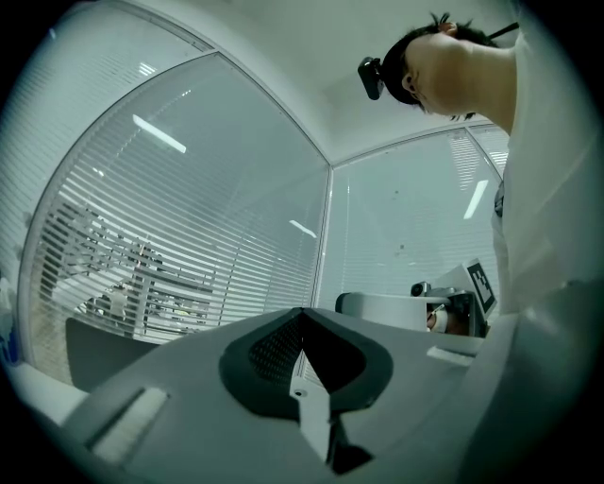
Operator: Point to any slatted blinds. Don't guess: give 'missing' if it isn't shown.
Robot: [189, 265]
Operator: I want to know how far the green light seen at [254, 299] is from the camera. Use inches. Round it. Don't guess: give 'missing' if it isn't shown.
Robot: missing
